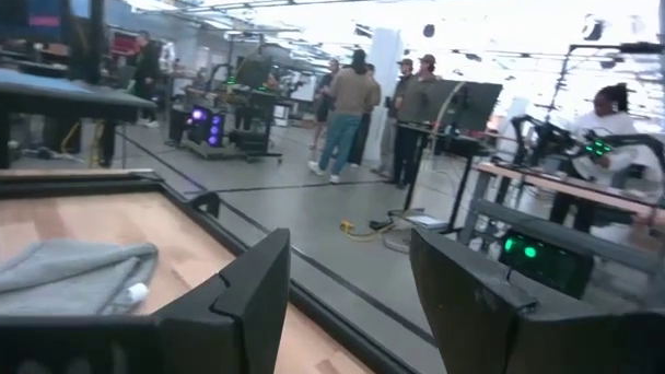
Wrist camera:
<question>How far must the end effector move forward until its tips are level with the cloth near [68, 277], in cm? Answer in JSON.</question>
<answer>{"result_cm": 23.6}</answer>
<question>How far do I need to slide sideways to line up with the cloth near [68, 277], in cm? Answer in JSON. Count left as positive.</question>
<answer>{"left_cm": 29.1}</answer>
